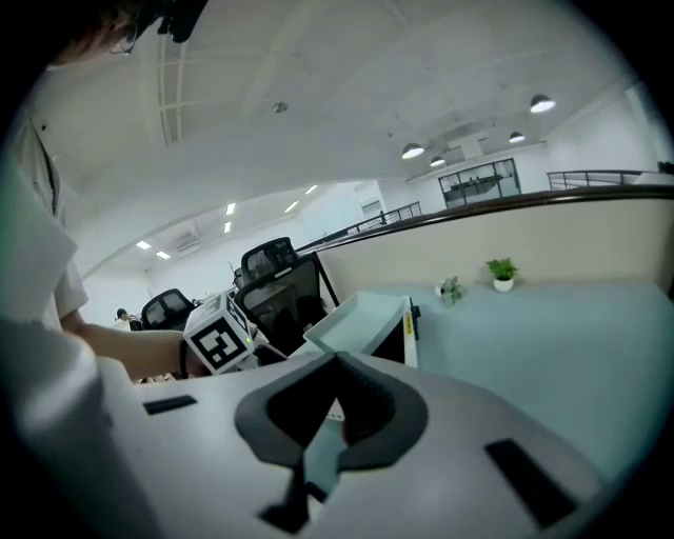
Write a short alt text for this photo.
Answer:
A fisheye view of an office desk with small potted plants, a black gripper in front, and a person at the left with a marker cube by their hand.
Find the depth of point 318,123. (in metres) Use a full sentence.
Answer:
From the look of it, point 318,123 is 2.74 m from the camera.
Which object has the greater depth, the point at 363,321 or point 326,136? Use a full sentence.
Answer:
Between the point at 363,321 and point 326,136, the one lying at greater depth is point 326,136.
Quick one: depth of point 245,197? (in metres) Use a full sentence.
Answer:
The distance between the lens and point 245,197 is 2.29 m.
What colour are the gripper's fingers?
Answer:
The gripper's fingers are black.
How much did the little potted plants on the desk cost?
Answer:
I can't tell what the plants cost from the photo.
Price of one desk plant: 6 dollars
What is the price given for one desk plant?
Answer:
The price given for one desk plant is 6 dollars.
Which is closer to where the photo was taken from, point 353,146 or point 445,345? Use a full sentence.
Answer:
Measured from the camera, the closer of point 353,146 and point 445,345 is point 445,345.
